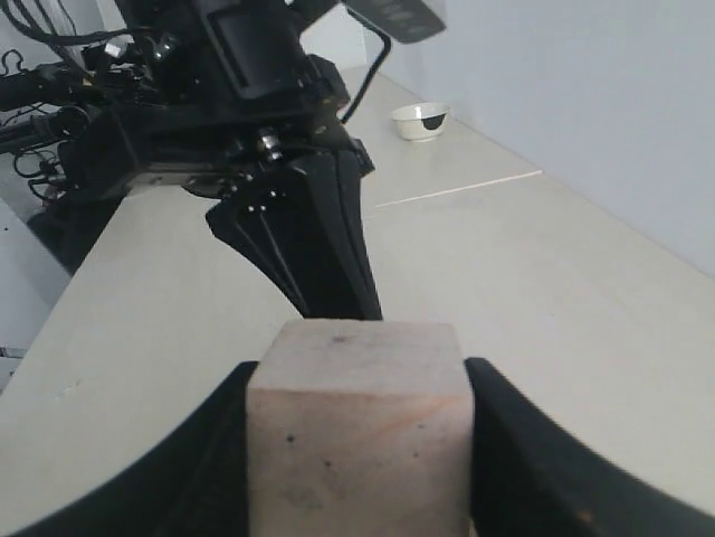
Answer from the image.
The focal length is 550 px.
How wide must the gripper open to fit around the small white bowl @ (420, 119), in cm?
It's about 10cm across.
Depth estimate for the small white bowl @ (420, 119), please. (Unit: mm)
1078mm from the camera.
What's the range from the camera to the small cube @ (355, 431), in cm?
The camera is 9cm from the small cube @ (355, 431).
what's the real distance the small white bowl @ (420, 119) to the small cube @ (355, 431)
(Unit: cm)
104cm
